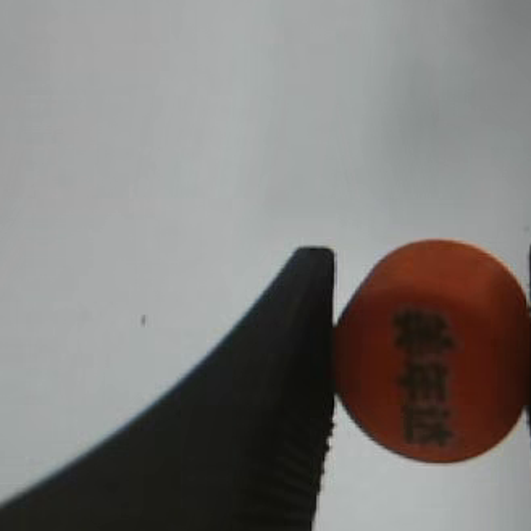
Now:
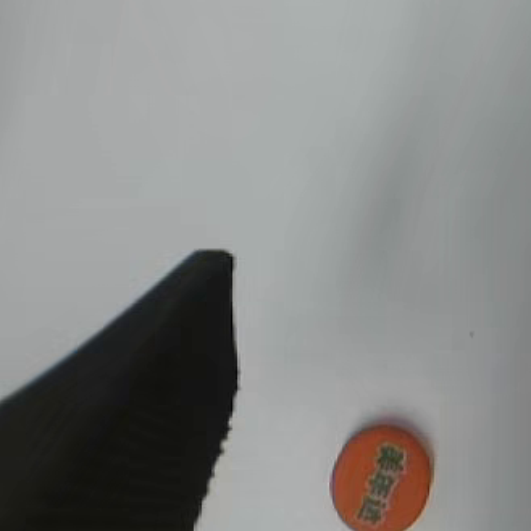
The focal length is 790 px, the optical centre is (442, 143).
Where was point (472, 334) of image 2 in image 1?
out of view
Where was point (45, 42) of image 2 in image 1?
out of view
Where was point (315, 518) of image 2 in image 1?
[347, 173]
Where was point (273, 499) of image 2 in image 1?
[299, 158]
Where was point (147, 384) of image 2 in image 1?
on the gripper
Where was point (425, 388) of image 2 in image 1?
[452, 27]
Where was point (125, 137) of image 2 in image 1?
out of view
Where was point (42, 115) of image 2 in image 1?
out of view
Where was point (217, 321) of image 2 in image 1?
on the gripper
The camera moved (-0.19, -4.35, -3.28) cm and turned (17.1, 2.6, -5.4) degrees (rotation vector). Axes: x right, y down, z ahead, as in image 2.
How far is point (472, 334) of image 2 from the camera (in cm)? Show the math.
Same point in image 1: out of view, so can't triangulate
Depth ≈ 25.0 cm
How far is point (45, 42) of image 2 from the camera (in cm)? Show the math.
Same point in image 1: out of view, so can't triangulate
Depth ≈ 26.8 cm
